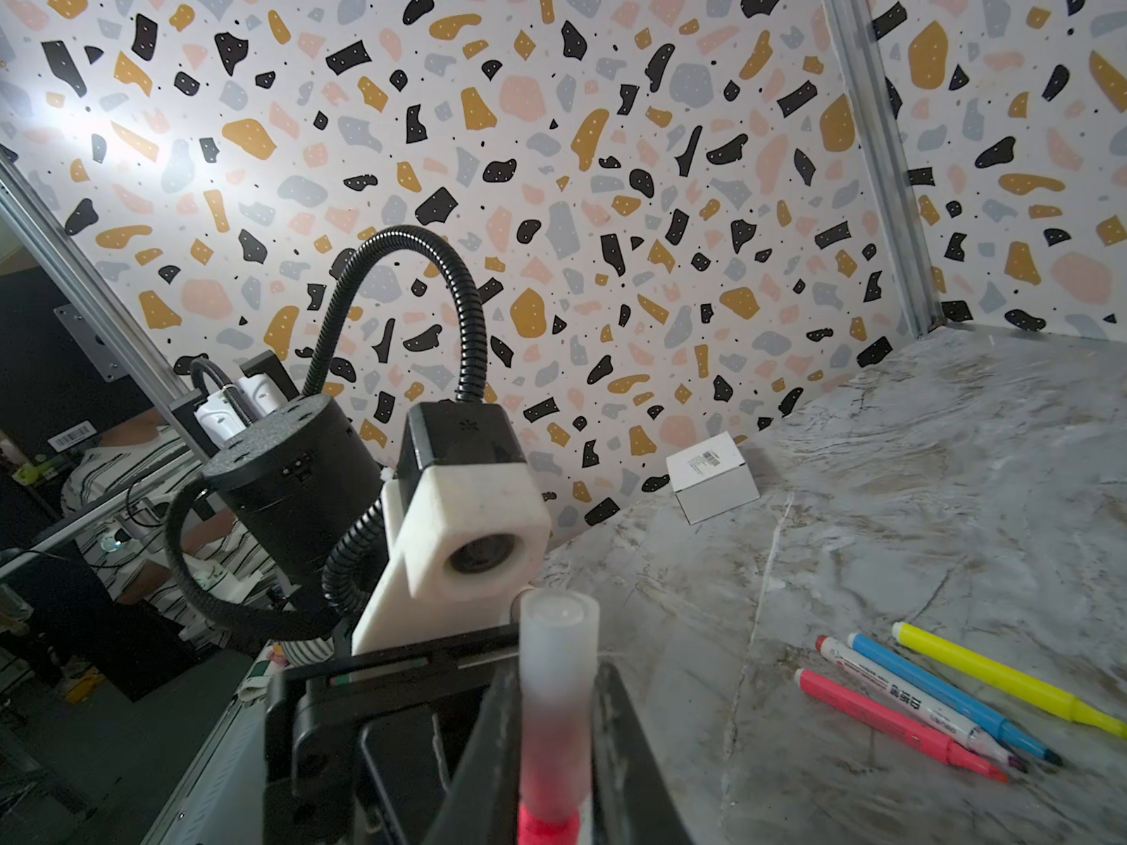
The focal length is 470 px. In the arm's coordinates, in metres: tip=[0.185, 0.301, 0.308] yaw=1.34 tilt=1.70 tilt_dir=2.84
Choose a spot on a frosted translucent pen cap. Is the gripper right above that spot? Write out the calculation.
Frosted translucent pen cap: pixel (557, 658)
Going straight down, the gripper lands at: (560, 690)
Error right in the picture ≈ 0.006 m
Error up in the picture ≈ -0.010 m, after correcting for the viewing angle (in raw pixels, the point is above the landing spot)
Picture right, in the arm's axes = (cos(yaw), sin(yaw)) = (cos(1.34), sin(1.34)) = (0.229, 0.973)
Picture up, in the arm's axes = (-sin(yaw), cos(yaw)) = (-0.973, 0.229)
Move = error right × picture right + error up × picture up = 0.006 × (0.229, 0.973) + (-0.010) × (-0.973, 0.229) = (0.011, 0.004) m
New position = tip + move = (0.185, 0.301) + (0.011, 0.004) = (0.196, 0.305) m
Distance to move = √(0.011² + 0.004²) = 0.012 m
Lined up (within 0.02 m)? 0.012 < 0.02, so yes
